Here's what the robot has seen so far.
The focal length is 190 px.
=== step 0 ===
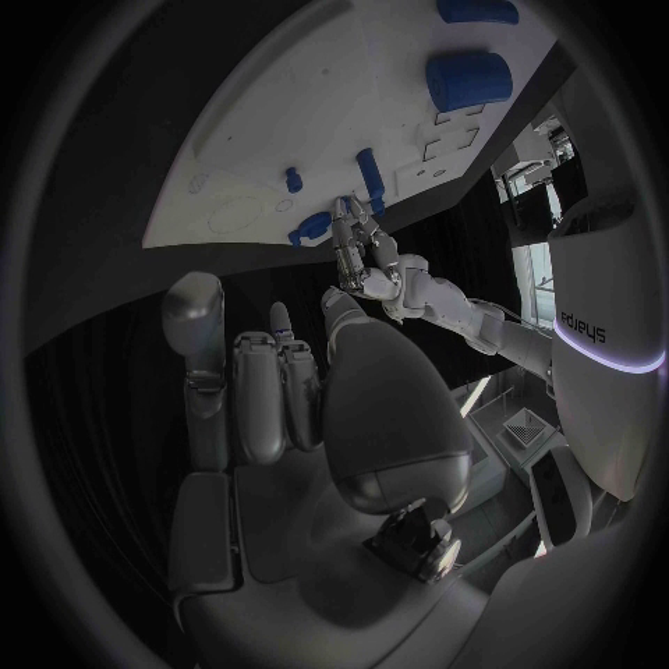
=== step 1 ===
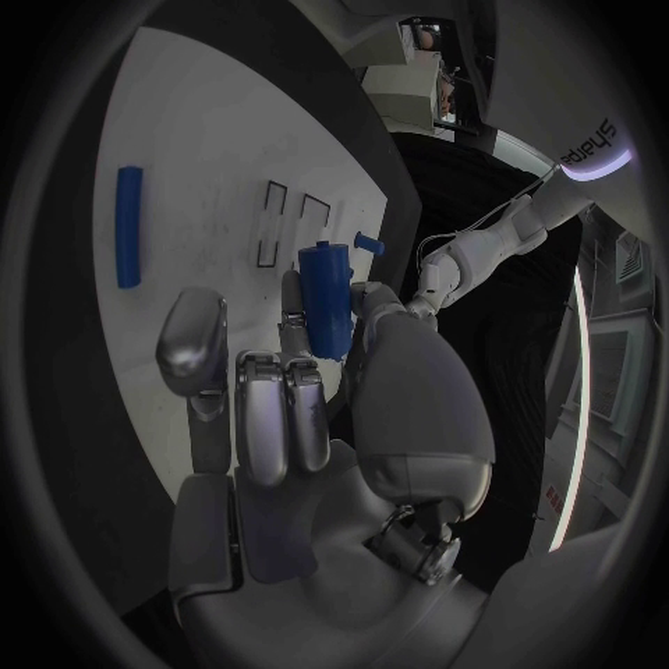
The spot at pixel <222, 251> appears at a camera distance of 0.121 m.
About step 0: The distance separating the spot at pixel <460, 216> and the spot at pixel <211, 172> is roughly 1.589 m.
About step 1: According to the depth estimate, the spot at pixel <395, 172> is 0.315 m from the camera.
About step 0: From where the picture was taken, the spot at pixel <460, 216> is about 1.106 m away.
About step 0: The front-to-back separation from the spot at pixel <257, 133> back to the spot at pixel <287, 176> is 0.049 m.
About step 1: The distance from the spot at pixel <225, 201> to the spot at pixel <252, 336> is 0.102 m.
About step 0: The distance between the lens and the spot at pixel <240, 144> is 0.084 m.
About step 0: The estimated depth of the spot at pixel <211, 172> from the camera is 0.104 m.
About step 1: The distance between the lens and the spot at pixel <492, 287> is 0.809 m.
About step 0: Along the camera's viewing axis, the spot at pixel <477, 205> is 1.044 m out.
